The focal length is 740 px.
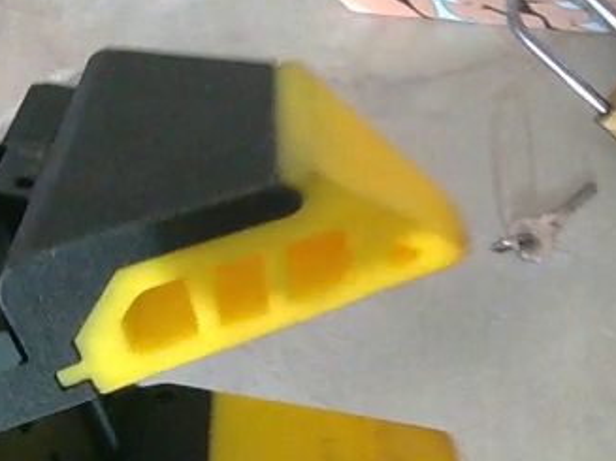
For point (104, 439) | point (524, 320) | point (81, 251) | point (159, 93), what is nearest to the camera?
point (81, 251)

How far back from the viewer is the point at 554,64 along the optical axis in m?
0.245

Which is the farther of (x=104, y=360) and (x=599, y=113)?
(x=599, y=113)

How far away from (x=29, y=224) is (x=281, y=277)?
0.110 ft

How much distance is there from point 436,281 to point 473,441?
60mm

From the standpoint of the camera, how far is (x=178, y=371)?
1.106 feet

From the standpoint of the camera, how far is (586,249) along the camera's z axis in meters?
0.246

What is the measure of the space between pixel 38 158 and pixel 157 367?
39mm

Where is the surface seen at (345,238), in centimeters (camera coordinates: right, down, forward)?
(0.5, 0.1, 10.4)

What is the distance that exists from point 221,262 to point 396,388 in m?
0.189

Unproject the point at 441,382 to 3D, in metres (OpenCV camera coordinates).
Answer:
(0.048, 0.055, 0.262)

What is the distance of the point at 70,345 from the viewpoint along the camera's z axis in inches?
3.67

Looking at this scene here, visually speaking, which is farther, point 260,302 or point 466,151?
point 466,151

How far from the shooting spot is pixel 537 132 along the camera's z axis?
0.878 feet

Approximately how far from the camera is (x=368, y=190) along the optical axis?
0.103 meters

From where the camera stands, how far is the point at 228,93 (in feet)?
0.378

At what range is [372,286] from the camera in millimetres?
110
